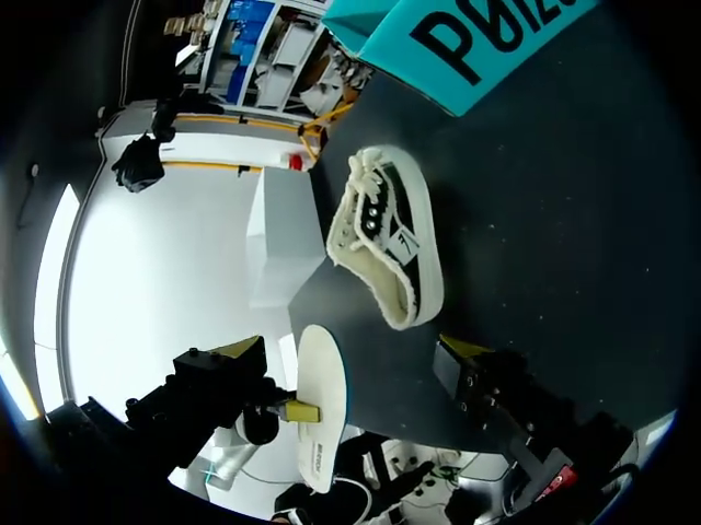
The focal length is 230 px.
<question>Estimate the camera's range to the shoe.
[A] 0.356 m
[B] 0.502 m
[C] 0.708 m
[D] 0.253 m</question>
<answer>D</answer>
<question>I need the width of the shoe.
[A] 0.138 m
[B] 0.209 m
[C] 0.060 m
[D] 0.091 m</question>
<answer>A</answer>
